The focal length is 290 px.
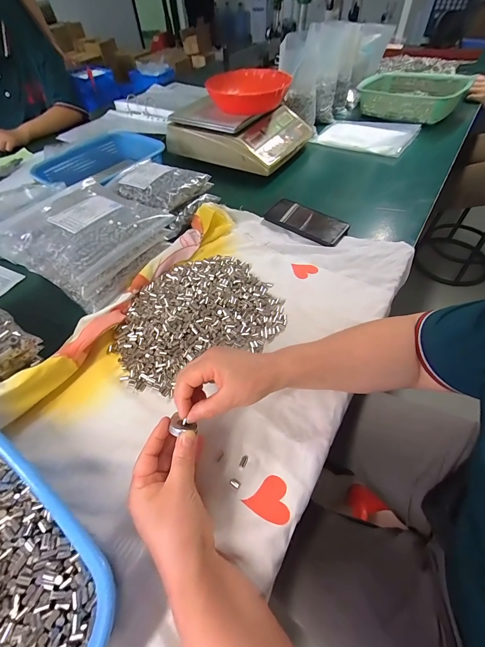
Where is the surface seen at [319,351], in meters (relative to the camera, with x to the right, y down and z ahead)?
(0.087, 0.031, 0.335)

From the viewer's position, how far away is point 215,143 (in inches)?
28.40

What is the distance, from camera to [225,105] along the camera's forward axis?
76.2 cm

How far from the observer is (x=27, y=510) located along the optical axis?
0.877 feet

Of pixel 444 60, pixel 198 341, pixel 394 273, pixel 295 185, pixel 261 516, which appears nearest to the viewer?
pixel 261 516

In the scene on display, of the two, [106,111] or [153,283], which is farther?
[106,111]

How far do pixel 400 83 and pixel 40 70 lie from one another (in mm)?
1173

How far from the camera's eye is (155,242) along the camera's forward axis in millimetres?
513

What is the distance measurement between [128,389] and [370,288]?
40.1 centimetres

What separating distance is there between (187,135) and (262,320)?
58.7 centimetres

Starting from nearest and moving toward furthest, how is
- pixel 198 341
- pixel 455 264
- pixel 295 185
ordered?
pixel 198 341 → pixel 295 185 → pixel 455 264

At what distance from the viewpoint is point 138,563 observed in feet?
0.917

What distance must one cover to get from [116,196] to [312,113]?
25.49 inches

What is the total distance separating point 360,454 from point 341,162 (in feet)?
2.356

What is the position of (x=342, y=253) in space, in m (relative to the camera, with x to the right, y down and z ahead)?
(0.183, -0.127, 0.534)

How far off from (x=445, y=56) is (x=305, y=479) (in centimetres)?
164.8

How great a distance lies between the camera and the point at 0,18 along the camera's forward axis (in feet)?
2.905

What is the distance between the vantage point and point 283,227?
598 mm

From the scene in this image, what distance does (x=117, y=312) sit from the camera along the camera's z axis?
1.516ft

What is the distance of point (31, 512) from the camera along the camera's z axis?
0.266m

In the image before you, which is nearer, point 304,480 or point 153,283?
point 304,480

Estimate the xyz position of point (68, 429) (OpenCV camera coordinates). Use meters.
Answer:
(-0.218, 0.133, 0.368)

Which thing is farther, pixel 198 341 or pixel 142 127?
pixel 142 127
